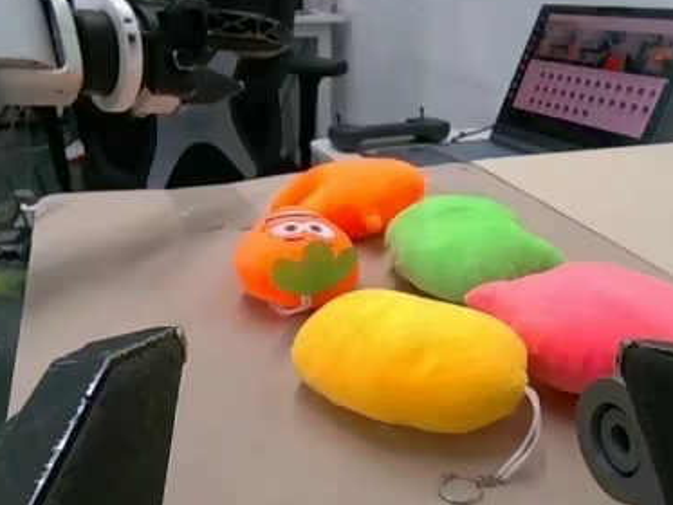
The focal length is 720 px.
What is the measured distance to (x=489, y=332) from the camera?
0.294 metres

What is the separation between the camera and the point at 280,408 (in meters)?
0.335

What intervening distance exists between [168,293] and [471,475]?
0.241m

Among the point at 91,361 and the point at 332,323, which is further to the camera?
the point at 332,323

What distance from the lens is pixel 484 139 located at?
1125 millimetres

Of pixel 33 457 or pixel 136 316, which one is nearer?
pixel 33 457

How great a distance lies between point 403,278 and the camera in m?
0.440

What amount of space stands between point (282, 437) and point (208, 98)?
31.5 centimetres

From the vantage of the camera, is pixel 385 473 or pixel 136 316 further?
pixel 136 316

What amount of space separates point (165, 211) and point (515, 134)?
66.2 cm

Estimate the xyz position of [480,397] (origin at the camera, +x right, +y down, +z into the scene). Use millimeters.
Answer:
(58, 59, 283)

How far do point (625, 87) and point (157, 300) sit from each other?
0.715 meters

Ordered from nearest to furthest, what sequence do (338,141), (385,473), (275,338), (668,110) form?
(385,473) → (275,338) → (668,110) → (338,141)

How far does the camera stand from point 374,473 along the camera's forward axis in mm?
287

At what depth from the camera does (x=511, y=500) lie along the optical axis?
0.885 ft

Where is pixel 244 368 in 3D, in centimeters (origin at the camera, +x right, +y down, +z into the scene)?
(-4.8, 6.1, 37.2)

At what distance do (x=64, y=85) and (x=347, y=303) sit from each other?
237 mm

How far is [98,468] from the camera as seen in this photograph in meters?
0.067

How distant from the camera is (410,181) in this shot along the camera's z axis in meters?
0.514

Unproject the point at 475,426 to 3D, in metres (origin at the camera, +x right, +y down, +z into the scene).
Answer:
(0.058, 0.073, 0.291)

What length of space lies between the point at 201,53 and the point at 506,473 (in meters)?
0.360

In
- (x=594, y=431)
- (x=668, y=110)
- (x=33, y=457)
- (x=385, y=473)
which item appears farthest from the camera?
(x=668, y=110)

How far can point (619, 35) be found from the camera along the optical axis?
92.8 cm
